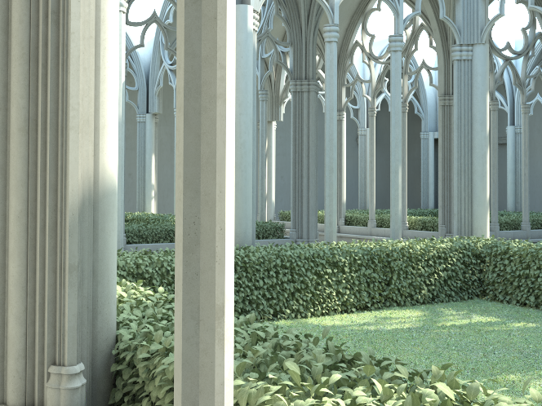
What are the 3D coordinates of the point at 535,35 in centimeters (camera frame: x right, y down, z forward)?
(736, -469, 2041)

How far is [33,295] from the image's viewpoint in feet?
11.5

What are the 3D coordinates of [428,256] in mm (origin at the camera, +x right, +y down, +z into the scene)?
(2166, 735, 10160)

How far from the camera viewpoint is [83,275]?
354cm

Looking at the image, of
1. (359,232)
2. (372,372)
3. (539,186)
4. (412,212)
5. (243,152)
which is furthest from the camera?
(539,186)

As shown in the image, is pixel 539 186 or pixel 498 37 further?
pixel 539 186

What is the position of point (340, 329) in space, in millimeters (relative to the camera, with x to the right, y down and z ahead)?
(779, 1423, 8240)

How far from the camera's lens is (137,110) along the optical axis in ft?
74.9

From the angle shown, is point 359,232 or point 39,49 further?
point 359,232

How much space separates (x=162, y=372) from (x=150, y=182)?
19753 mm

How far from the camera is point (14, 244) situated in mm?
3484

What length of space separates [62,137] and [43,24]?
57 cm

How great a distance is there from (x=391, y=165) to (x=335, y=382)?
845 centimetres

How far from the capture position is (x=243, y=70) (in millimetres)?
9344

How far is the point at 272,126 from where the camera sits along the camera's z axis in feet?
83.1

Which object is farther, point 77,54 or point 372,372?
point 77,54

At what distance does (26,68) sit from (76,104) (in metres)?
0.33

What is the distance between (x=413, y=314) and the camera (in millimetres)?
9425

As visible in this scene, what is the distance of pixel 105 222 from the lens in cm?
373

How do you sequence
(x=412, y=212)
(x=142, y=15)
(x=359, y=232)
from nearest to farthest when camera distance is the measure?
(x=359, y=232) < (x=142, y=15) < (x=412, y=212)

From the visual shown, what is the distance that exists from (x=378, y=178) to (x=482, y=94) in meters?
22.3

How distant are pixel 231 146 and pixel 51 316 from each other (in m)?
1.62

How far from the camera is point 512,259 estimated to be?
10.4m
